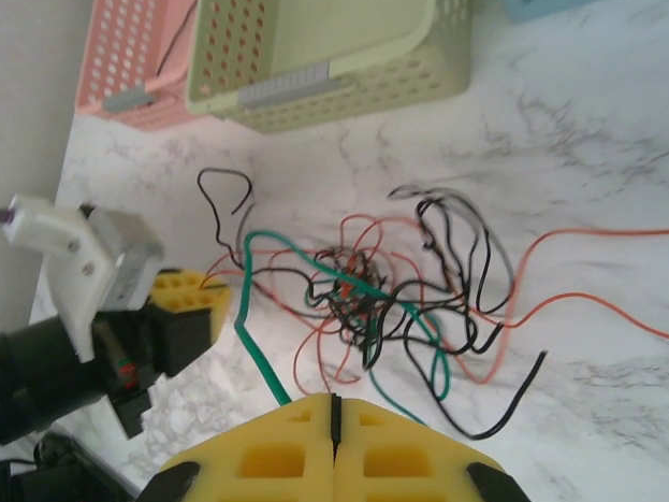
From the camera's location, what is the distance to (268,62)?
1.316 ft

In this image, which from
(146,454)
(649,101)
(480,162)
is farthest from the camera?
(146,454)

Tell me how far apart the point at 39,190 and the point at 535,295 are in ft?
2.52

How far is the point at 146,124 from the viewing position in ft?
1.60

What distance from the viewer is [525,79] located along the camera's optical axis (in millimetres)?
266

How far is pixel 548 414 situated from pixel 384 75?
0.22 meters

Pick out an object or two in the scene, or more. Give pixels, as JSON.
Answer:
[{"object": "cables", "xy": [353, 299]}]

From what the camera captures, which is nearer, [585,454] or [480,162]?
[585,454]

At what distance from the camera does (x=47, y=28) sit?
0.70 metres

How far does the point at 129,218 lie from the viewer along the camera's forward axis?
0.22m

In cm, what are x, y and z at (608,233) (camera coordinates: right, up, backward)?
(14.7, 0.9, -22.6)

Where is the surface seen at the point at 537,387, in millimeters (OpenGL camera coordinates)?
(113, -76, -234)

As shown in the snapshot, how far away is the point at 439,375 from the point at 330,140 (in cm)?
20.3

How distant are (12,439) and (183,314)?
10.7 cm

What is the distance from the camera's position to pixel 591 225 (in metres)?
0.23

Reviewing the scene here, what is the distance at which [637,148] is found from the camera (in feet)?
0.74

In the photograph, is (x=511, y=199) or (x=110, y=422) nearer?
(x=511, y=199)

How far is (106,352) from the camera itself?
23.3cm
